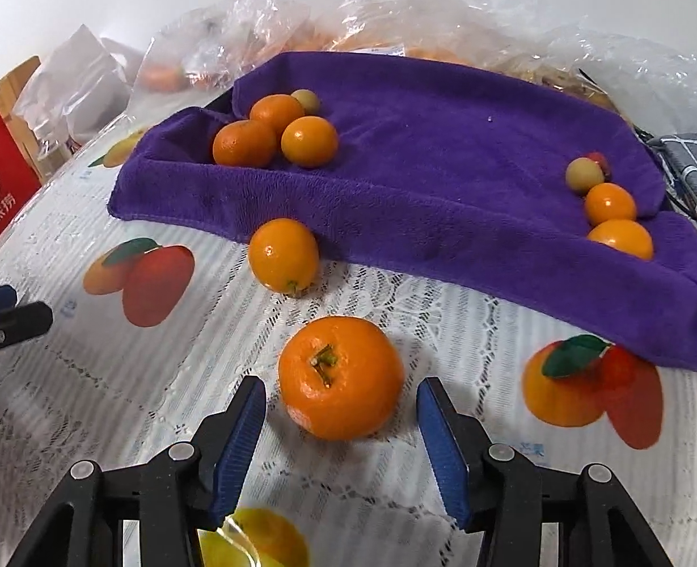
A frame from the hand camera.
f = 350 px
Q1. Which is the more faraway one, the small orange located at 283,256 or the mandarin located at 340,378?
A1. Probably the small orange.

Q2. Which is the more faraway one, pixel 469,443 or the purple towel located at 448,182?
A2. Probably the purple towel located at 448,182.

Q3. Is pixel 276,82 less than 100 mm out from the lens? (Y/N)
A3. N

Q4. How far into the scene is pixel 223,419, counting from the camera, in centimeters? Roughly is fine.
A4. Pixel 223,419 sits about 9 cm away.

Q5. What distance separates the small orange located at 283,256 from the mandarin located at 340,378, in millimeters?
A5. approx 61 mm

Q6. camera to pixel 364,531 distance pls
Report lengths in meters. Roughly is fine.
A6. Roughly 0.10 m from the viewpoint.

